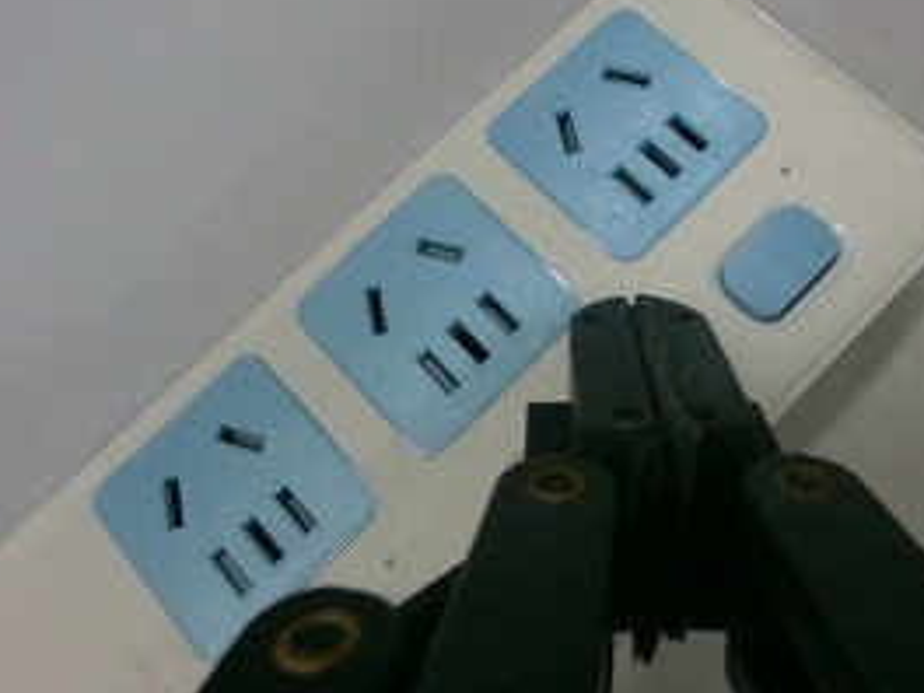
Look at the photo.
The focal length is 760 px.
(1) Looking at the picture, would you say the strip seen at (x=432, y=309) is left or right of the blue switch seen at (x=778, y=260)?
Solution: Left.
(2) Is the width of the blue switch seen at (x=778, y=260) smaller than 2.9 cm?
Solution: Yep.
